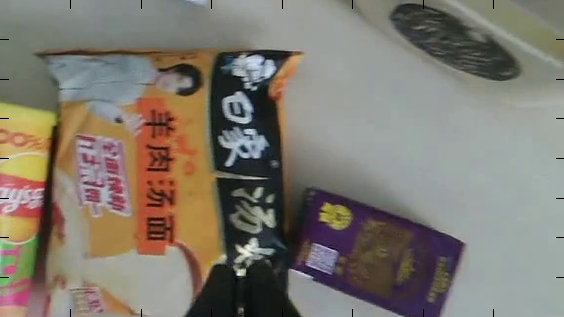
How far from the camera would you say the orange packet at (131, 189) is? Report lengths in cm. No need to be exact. 25 cm.
